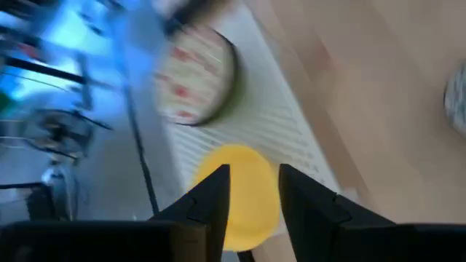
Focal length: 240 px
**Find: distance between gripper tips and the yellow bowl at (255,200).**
6.6 in

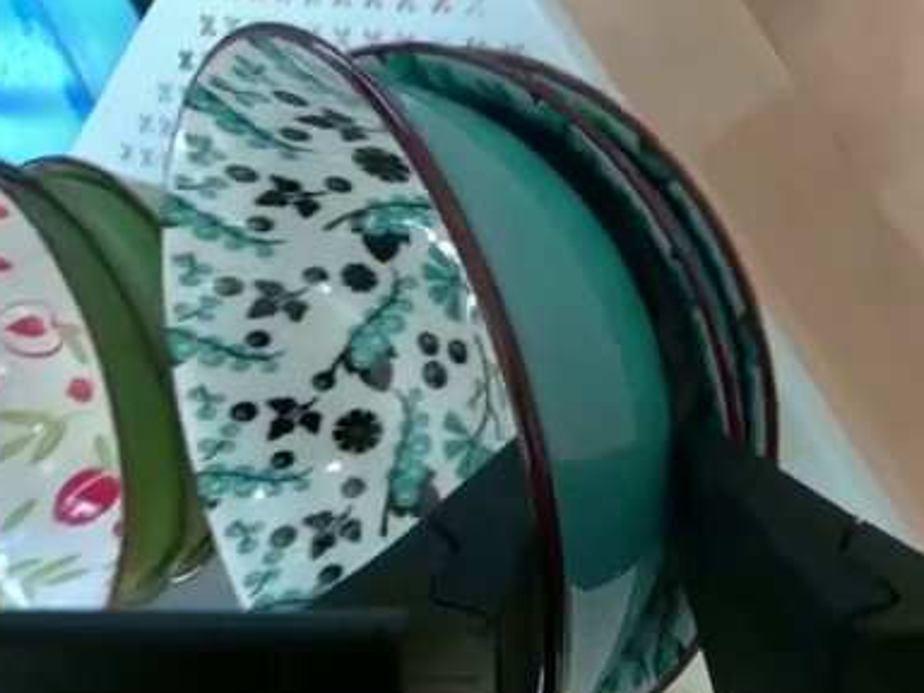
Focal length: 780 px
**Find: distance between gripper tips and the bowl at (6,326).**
7.0 in

